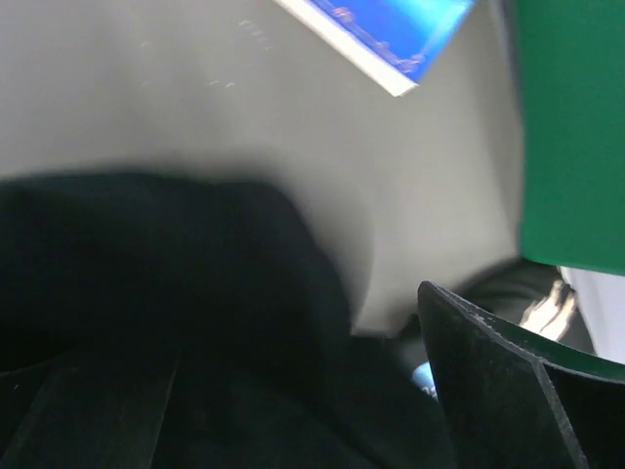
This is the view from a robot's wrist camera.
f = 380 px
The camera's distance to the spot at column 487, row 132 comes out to 344 mm.
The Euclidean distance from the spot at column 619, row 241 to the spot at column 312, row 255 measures 229 mm.
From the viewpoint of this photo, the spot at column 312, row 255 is 325 mm away.
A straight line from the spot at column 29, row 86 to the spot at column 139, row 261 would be 148 mm long.
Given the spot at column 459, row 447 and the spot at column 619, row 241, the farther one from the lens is the spot at column 619, row 241.
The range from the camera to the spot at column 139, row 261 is 290 mm.
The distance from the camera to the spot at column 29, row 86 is 274 mm.
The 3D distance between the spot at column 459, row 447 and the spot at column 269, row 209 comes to 234 mm.
